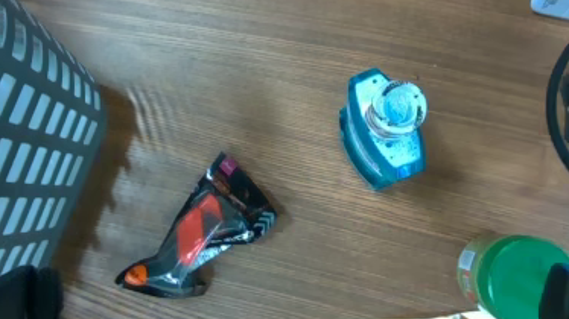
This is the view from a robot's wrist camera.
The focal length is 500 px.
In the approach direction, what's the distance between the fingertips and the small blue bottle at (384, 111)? Around 18.1cm.
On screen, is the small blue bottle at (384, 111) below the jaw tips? No.
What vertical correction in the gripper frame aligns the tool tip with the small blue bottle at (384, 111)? Down: 4.7cm.
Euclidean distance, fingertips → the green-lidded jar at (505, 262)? Around 29.7cm.
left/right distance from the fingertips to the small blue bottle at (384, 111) Right: 5.0cm.
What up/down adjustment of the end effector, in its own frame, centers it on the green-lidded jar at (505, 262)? Down: 17.0cm.
